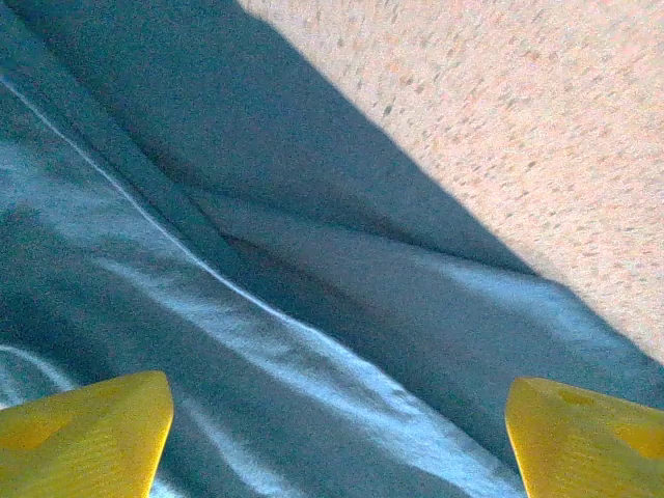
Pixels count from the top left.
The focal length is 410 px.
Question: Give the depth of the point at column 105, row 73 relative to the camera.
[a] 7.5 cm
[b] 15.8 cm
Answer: [b] 15.8 cm

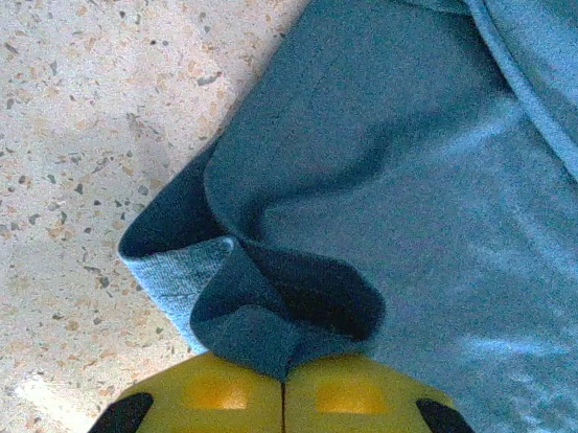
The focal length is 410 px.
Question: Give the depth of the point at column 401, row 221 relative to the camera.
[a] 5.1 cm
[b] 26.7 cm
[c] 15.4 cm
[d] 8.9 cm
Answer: [c] 15.4 cm

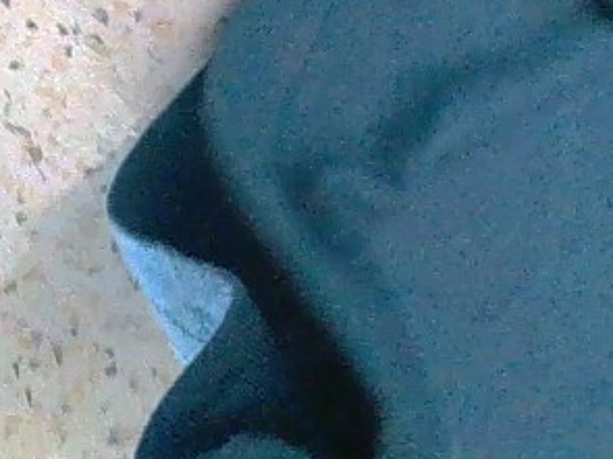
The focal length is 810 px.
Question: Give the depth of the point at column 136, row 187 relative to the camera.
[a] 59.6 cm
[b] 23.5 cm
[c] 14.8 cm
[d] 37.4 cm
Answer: [c] 14.8 cm

